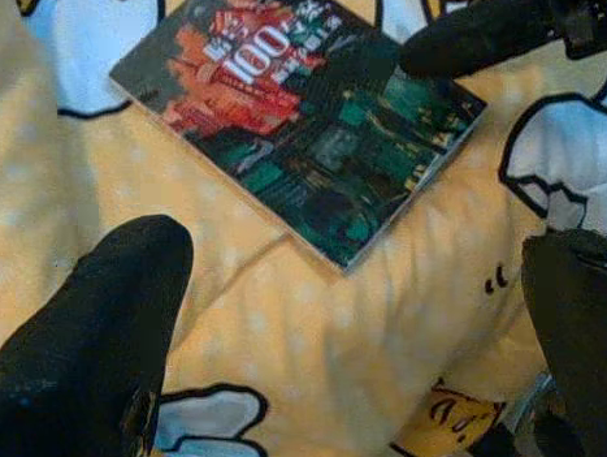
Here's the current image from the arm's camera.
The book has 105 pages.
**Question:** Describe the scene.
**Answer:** A book with a dark green and red cover lies on yellow fabric printed with cartoon shapes outlined in black. Dark gripper parts reach in from the left and right sides, and another dark object is at the top right.

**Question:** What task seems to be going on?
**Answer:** Possibly picking up a book

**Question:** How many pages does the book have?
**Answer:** 105 pages

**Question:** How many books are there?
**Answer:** One book

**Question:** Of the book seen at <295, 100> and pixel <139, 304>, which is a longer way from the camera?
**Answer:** Probably the book seen at <295, 100>.

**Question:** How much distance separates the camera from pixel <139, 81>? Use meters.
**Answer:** 0.336 meters, roughly.

